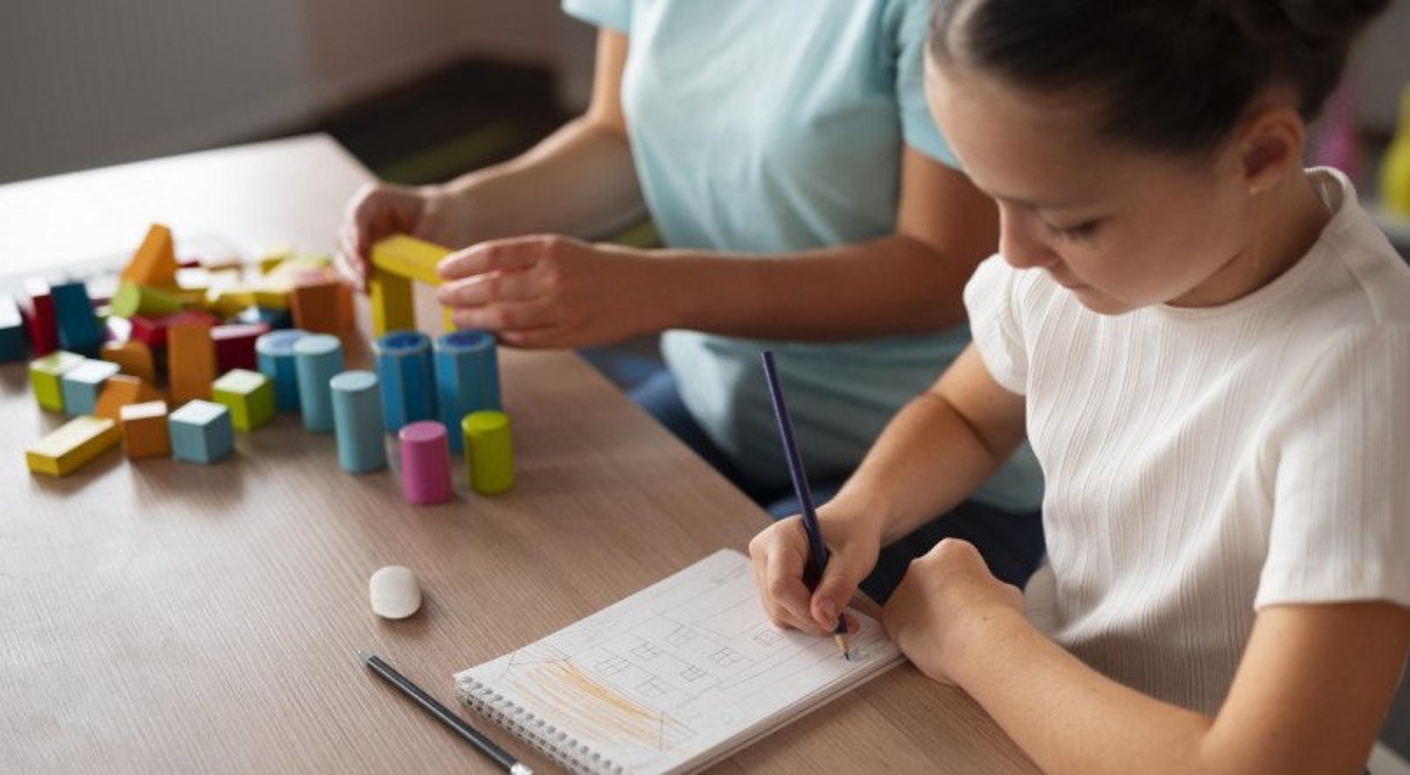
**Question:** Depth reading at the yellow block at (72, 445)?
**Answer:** 4.4 ft.

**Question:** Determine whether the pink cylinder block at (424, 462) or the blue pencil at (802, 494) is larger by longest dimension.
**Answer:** The blue pencil.

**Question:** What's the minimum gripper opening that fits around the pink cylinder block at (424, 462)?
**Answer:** 0.1 ft.

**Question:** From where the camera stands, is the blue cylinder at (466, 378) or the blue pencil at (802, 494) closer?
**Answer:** The blue pencil.

